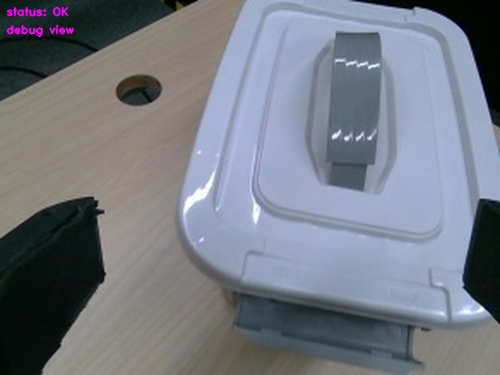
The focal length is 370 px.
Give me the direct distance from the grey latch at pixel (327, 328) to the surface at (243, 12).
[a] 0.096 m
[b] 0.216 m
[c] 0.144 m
[b] 0.216 m

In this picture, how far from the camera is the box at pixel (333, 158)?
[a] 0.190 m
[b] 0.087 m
[a] 0.190 m

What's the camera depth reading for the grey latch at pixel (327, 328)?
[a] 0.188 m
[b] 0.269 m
[a] 0.188 m

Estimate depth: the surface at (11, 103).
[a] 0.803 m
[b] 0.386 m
[b] 0.386 m

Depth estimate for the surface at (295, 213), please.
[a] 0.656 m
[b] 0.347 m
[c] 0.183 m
[c] 0.183 m

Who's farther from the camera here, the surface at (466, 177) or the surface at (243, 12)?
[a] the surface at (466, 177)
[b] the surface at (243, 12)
[b] the surface at (243, 12)

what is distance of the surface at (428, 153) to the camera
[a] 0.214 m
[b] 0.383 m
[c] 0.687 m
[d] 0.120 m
[a] 0.214 m

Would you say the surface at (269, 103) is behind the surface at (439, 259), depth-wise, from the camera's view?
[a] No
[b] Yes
[b] Yes

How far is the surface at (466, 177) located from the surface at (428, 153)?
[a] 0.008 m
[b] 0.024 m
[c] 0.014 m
[b] 0.024 m

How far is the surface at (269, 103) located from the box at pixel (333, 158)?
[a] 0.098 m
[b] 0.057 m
[b] 0.057 m

